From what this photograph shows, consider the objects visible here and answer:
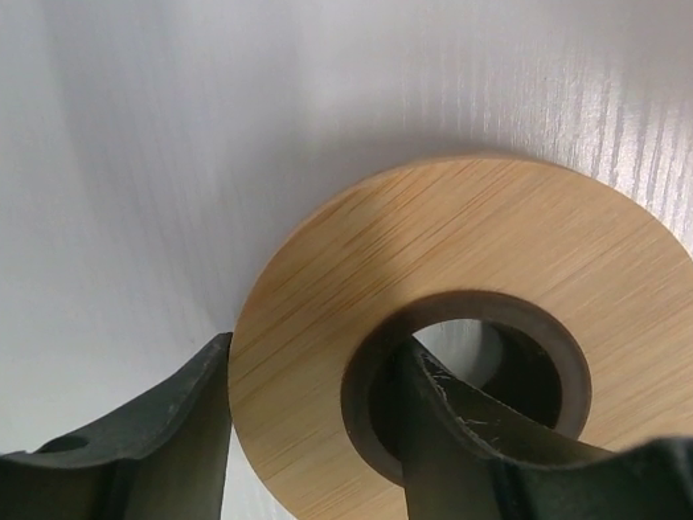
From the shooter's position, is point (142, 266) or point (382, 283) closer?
point (382, 283)

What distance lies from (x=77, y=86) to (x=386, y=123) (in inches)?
3.10

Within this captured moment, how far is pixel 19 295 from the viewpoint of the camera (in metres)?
0.151

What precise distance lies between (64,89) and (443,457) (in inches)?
4.90

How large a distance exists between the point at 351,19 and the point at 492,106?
0.130 ft

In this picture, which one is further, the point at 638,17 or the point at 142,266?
the point at 142,266

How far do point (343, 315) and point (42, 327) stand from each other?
99 millimetres

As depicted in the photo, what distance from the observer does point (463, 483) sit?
0.242 feet

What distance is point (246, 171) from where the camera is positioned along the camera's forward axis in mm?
136

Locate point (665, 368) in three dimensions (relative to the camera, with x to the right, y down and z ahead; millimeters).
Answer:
(77, 26, 126)

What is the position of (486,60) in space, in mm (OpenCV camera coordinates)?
(33, -47, 125)

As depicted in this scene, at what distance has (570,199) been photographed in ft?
0.375

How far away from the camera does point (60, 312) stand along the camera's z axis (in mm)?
152

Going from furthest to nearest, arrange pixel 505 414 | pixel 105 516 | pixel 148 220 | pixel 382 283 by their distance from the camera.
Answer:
pixel 148 220, pixel 382 283, pixel 505 414, pixel 105 516

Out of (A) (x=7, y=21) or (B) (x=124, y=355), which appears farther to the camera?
(B) (x=124, y=355)

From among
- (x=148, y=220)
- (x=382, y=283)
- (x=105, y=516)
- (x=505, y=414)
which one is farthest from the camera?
(x=148, y=220)

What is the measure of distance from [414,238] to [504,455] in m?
0.060

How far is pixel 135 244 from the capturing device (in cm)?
14.4

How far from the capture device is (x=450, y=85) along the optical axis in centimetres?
12.7

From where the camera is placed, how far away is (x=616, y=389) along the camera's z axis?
12.8 centimetres

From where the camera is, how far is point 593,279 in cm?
11.9

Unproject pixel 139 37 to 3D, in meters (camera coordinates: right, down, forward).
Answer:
(-0.050, -0.054, 0.125)
